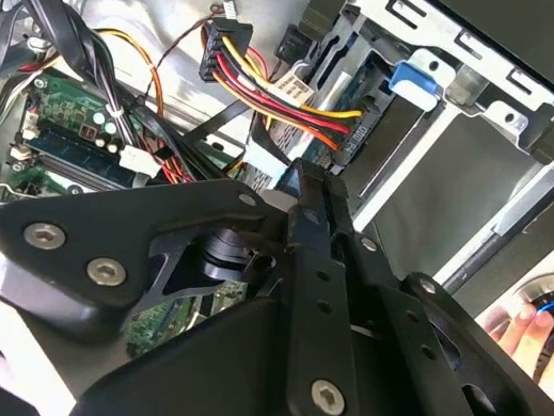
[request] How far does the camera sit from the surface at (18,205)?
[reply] 3.0 in
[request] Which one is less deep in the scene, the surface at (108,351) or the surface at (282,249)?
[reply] the surface at (108,351)
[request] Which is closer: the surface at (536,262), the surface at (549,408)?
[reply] the surface at (549,408)
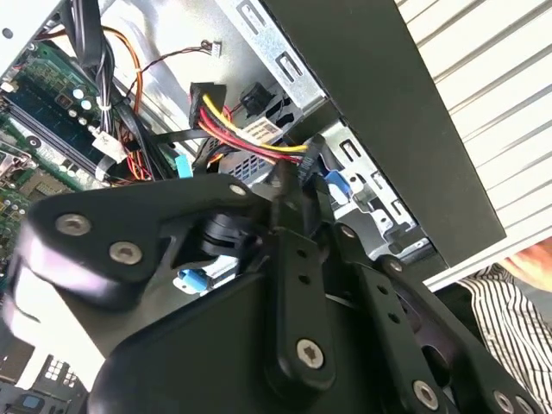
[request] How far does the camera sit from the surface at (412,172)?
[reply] 6.3 in
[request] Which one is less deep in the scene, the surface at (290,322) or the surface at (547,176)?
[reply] the surface at (290,322)
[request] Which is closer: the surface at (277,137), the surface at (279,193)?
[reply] the surface at (279,193)
